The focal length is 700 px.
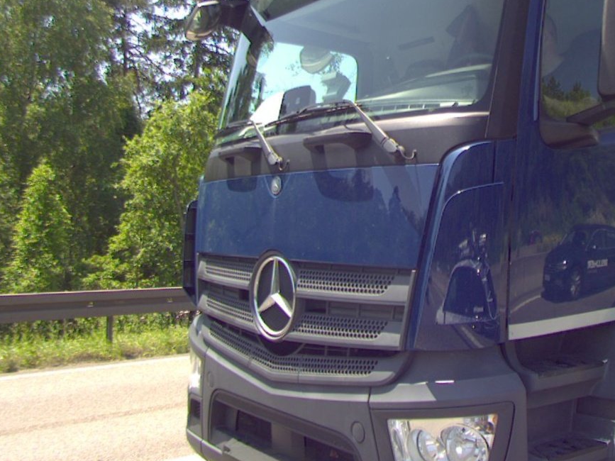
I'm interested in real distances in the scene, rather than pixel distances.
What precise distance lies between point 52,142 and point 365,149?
24.3m

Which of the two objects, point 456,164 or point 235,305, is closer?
point 456,164

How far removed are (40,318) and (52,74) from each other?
19934mm

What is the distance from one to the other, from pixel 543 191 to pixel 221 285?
195 centimetres

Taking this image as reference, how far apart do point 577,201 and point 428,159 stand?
585 mm

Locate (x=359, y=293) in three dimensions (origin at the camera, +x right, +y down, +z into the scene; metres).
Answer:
(0.22, 0.25, 2.96)

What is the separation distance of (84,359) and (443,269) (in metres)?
7.21

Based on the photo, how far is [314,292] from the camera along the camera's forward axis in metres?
3.01

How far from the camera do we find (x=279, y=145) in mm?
3300

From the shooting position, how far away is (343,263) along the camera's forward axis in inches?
116

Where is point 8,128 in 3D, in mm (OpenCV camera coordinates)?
(-10235, -3417, 25642)

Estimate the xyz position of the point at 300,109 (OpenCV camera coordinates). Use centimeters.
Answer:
(-3, -56, 341)

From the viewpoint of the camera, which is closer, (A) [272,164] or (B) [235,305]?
(A) [272,164]

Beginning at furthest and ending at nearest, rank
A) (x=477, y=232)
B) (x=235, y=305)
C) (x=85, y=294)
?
(x=85, y=294)
(x=235, y=305)
(x=477, y=232)

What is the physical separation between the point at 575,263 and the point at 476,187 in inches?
19.0

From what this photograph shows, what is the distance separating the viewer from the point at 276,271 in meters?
3.31

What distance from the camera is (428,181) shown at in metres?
2.57

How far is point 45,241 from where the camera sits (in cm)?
1933

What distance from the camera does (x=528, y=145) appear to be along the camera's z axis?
8.07 ft

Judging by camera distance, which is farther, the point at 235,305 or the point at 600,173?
the point at 235,305

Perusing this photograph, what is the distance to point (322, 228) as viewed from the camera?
2982 millimetres

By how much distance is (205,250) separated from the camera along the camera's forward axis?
394 centimetres

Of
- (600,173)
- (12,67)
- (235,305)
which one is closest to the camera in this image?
(600,173)
